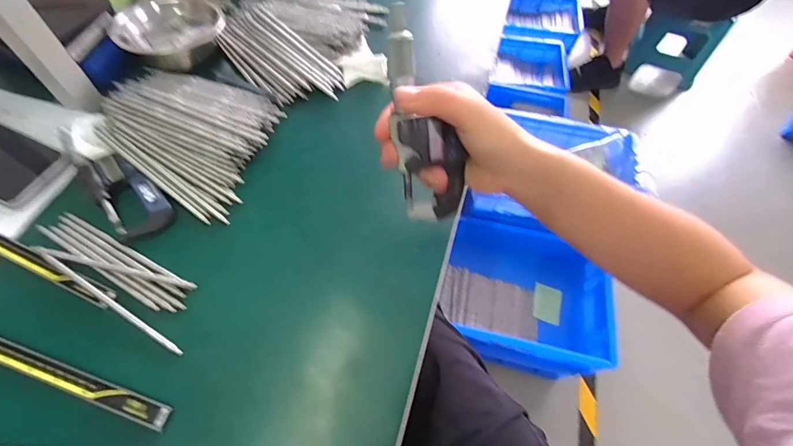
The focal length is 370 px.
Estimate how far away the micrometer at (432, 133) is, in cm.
27.1
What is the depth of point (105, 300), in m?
0.32
